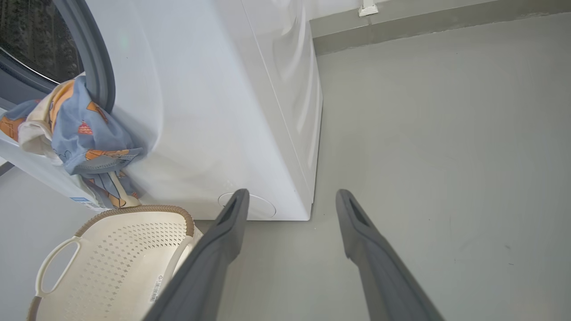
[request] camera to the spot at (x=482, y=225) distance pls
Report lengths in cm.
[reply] 33.3cm
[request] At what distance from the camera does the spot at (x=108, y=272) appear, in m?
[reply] 0.439m
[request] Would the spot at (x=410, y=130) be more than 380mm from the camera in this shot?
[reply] Yes
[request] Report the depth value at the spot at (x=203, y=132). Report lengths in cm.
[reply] 25.7cm
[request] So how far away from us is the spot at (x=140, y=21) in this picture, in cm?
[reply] 17.3cm
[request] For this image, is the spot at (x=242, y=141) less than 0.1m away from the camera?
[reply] No
